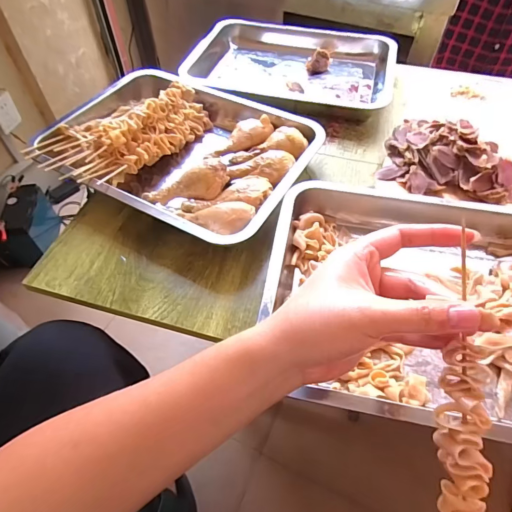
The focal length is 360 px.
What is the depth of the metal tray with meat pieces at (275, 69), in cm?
67.0
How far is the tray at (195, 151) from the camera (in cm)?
52.0
